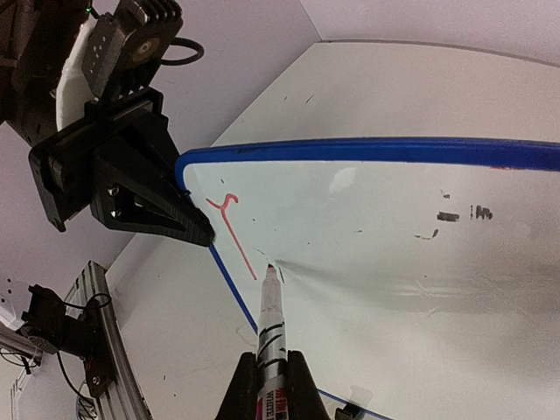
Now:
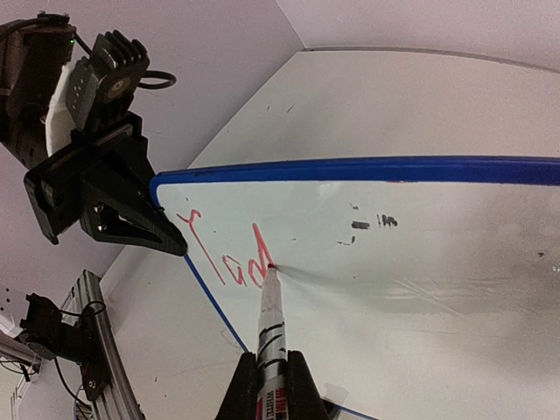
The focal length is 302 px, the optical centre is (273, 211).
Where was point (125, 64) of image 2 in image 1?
[158, 19]
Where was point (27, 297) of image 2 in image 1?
[30, 288]
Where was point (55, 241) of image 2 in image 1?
[62, 228]
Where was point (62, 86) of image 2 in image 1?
[79, 47]
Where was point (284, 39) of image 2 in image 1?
[301, 30]
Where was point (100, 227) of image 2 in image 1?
[113, 213]
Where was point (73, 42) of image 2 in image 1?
[88, 11]
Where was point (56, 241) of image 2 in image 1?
[63, 228]
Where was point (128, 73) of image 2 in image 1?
[158, 33]
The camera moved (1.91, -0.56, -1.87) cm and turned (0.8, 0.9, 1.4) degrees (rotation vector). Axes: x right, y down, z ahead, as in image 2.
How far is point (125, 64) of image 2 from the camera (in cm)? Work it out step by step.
Match in image 1: (158, 19)
Lens distortion: too large to triangulate
Depth: about 12.1 cm
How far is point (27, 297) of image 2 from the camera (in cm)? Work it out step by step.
Match in image 1: (30, 288)
Lens distortion: too large to triangulate
Depth: about 35.0 cm
